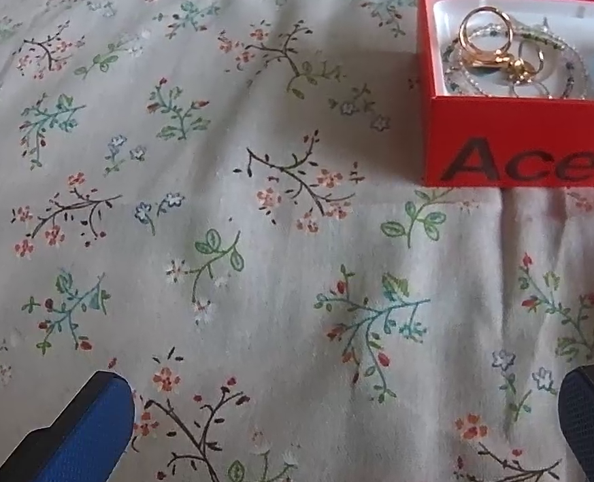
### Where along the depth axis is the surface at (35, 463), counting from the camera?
7.5 cm from the camera.

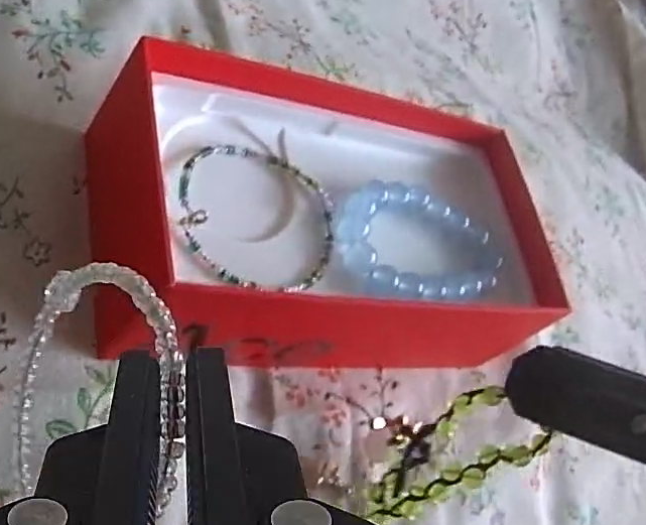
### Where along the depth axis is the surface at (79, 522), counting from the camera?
7.8 cm from the camera.

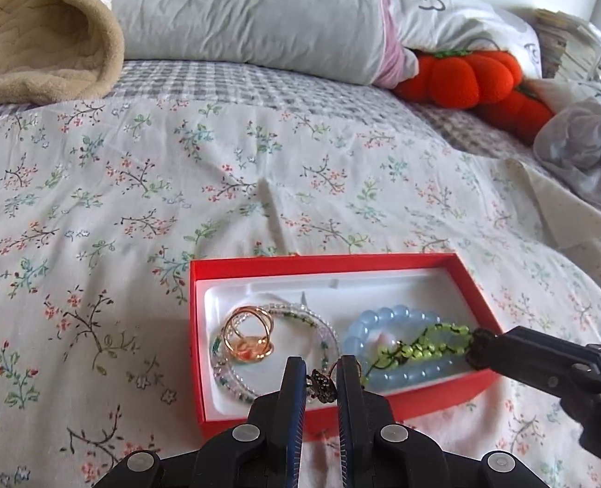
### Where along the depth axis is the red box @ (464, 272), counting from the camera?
21.4 cm from the camera.

